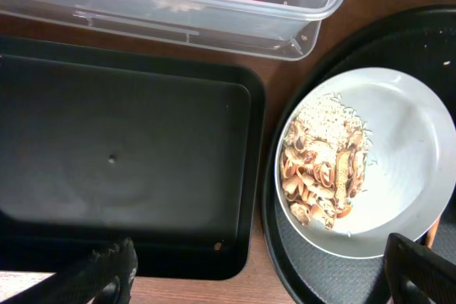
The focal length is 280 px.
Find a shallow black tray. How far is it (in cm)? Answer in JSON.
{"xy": [127, 129], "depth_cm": 25.4}
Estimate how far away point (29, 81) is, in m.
0.24
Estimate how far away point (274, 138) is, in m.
0.25
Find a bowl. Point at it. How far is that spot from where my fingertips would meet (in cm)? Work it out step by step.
Where the fingertips would meet: pixel (259, 249), depth: about 9.5 cm
Bowl: pixel (399, 203), depth: about 29.0 cm
Forward = object depth - fingertip depth = 29.0 - 9.5 = 19.5 cm
Right of the fingertips: about 14.7 cm
Down from the fingertips: about 2.1 cm
Straight-line distance = sqrt(forward^2 + right^2 + down^2) = sqrt(19.5^2 + 14.7^2 + 2.1^2) = 24.5 cm
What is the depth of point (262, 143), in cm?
26.5
